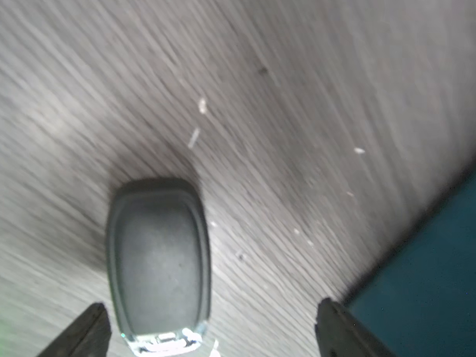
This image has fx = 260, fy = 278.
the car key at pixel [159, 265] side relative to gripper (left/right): Left
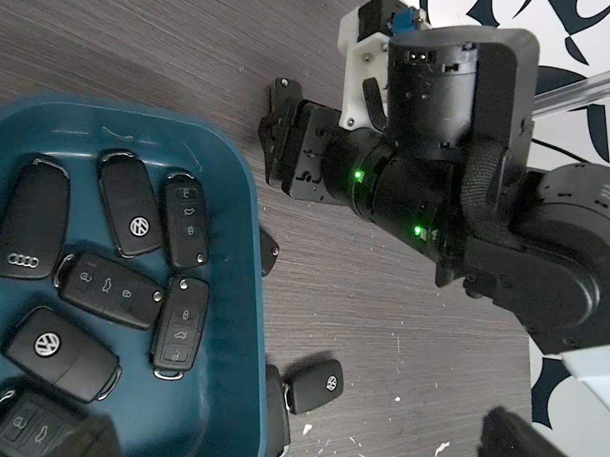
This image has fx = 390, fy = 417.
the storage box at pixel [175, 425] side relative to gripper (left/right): Left
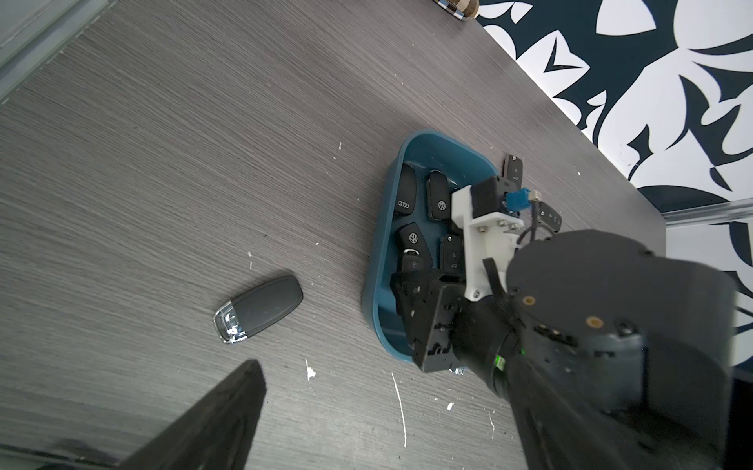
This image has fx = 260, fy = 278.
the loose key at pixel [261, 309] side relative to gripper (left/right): Left
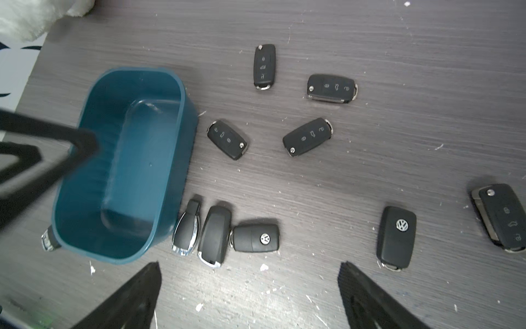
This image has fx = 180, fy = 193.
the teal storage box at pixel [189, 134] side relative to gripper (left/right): Left
